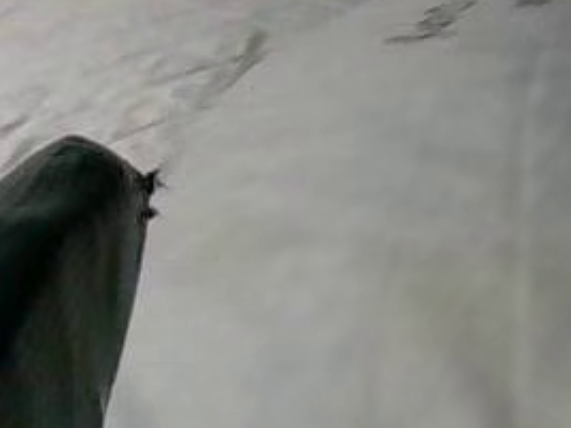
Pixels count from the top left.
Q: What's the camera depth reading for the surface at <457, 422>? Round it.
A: 19 cm
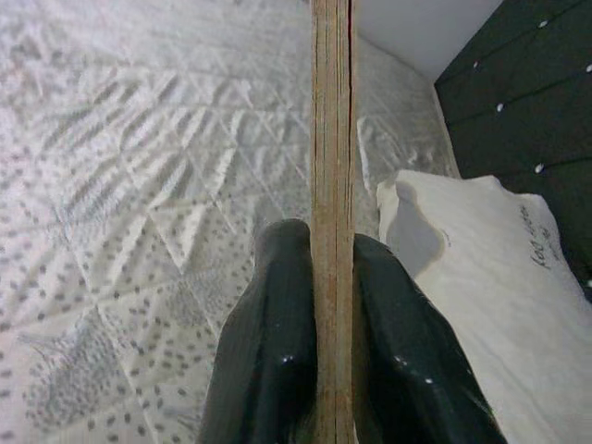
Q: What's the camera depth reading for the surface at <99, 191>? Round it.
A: 46 cm
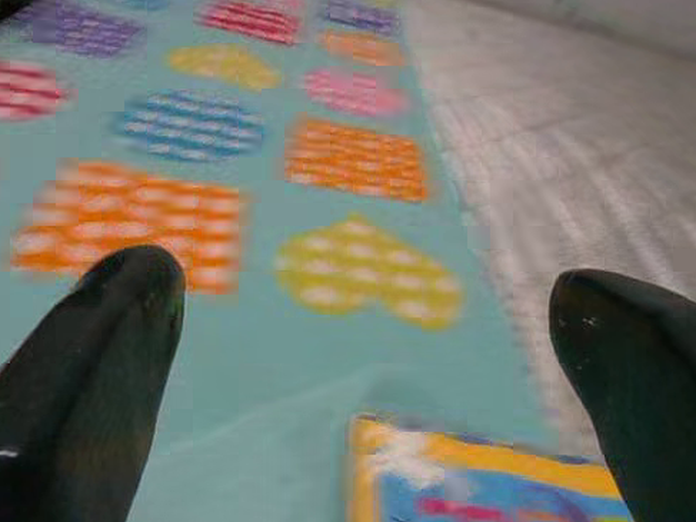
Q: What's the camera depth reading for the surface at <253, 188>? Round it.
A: 46 cm
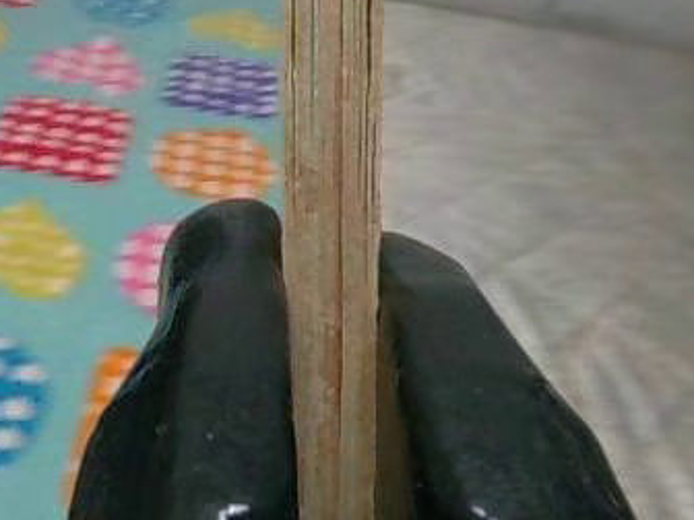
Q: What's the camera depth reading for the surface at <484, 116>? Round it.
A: 102 cm
